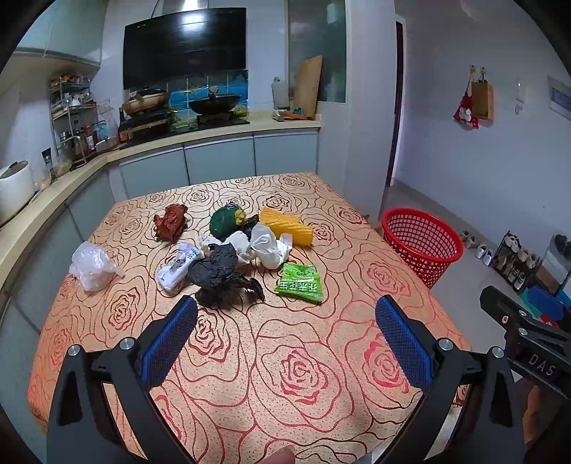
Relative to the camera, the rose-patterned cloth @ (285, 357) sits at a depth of 21.4 cm.
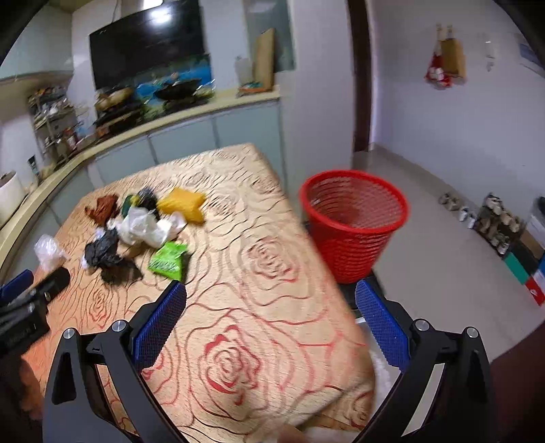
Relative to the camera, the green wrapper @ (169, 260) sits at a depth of 24.1 cm.
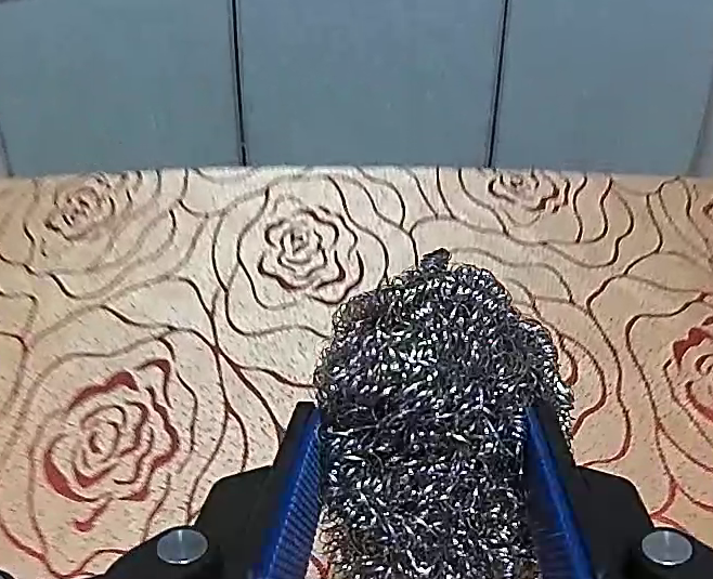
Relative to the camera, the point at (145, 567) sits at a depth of 7.5 cm.
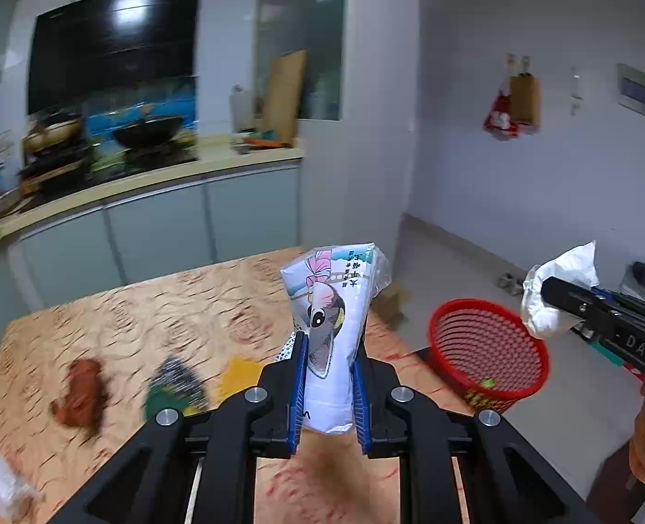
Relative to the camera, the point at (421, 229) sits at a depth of 240.0 cm.
